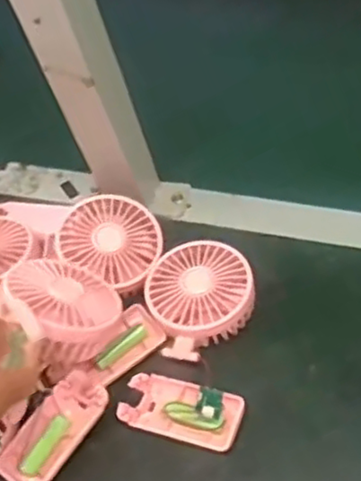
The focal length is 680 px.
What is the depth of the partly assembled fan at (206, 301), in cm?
55.9
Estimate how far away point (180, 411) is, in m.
0.50
